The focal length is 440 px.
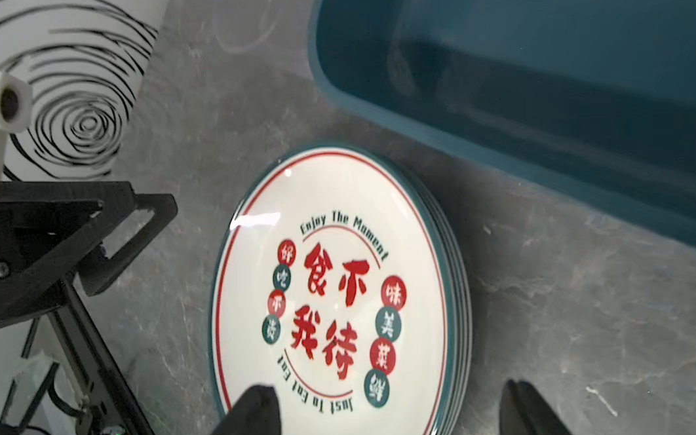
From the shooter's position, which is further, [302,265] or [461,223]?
[302,265]

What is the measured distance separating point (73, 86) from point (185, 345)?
0.373m

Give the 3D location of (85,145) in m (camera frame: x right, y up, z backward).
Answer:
(-0.356, 0.096, -0.628)

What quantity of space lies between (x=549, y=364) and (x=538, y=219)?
0.222 feet

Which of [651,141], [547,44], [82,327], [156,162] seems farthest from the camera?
[82,327]

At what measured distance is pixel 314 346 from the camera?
31.1cm

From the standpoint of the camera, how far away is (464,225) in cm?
26.2

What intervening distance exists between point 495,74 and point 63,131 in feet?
1.919

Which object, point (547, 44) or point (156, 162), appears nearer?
point (547, 44)

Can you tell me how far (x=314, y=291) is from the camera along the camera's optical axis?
31.5 centimetres

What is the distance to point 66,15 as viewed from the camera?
54.9 centimetres

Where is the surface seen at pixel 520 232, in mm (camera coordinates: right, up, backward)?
(95, -7, -237)

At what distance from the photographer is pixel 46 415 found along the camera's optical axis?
561 millimetres

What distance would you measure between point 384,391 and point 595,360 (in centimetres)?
11.6

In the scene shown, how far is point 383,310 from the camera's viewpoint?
273 millimetres

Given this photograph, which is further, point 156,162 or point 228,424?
point 156,162

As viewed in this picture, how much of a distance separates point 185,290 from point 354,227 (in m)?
0.227

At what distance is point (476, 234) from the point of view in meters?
0.256

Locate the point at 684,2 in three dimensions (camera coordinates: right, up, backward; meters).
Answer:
(0.159, 0.094, -0.183)

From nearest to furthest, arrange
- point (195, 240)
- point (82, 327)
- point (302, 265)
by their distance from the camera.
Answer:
point (302, 265) → point (195, 240) → point (82, 327)

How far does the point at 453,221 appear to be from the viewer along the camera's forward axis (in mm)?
267

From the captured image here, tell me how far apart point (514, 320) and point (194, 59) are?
0.420 meters

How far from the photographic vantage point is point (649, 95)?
0.192 metres
